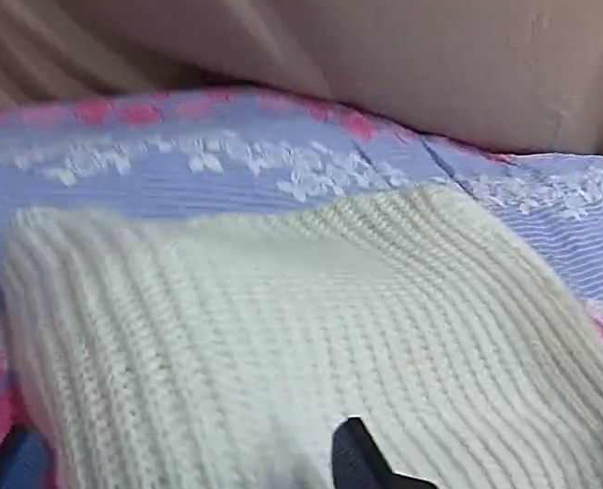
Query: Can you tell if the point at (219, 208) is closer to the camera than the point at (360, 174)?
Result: Yes
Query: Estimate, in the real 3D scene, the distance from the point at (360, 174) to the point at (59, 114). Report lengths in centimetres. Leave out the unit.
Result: 21.6
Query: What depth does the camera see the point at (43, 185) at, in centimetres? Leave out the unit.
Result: 28.6
